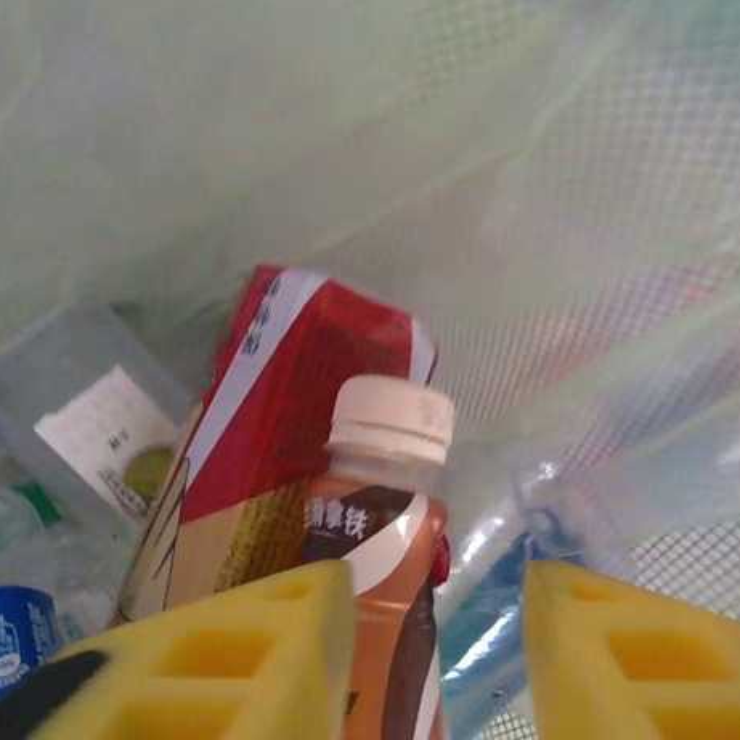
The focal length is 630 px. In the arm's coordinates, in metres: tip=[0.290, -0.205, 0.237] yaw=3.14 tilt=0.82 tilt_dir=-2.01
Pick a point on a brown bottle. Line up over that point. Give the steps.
Brown bottle: at (386, 500)
Spot straight below the gripper: (330, 527)
Gap right in the image ≈ 0.012 m
Gap up in the image ≈ 0.006 m
Image right, in the arm's axes = (cos(yaw), sin(yaw)) = (cos(3.14), sin(3.14)) = (-1.000, 0.002)
Image up, in the arm's axes = (-sin(yaw), cos(yaw)) = (-0.002, -1.000)
Move = gap right * image right + gap up * image up = 0.012 * (-1.000, 0.002) + 0.006 * (-0.002, -1.000) = (-0.012, -0.006) m
Target = tip + move = (0.290, -0.205) + (-0.012, -0.006) = (0.278, -0.211) m
Length of the move = sqrt((-0.012)^2 + (-0.006)^2) = 0.013 m
Lined up already (within 0.02 m)? 0.013 < 0.02, so yes
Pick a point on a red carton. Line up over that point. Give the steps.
Red carton: at (278, 435)
Spot straight below the gripper: (330, 527)
Gap right in the image ≈ -0.011 m
Gap up in the image ≈ 0.022 m
Image right, in the arm's axes = (cos(yaw), sin(yaw)) = (cos(3.14), sin(3.14)) = (-1.000, 0.002)
Image up, in the arm's axes = (-sin(yaw), cos(yaw)) = (-0.002, -1.000)
Move = gap right * image right + gap up * image up = -0.011 * (-1.000, 0.002) + 0.022 * (-0.002, -1.000) = (0.011, -0.022) m
Target = tip + move = (0.290, -0.205) + (0.011, -0.022) = (0.301, -0.227) m
Length of the move = sqrt(0.011^2 + (-0.022)^2) = 0.025 m
Lined up already (within 0.02 m)? 0.025 >= 0.02, so no
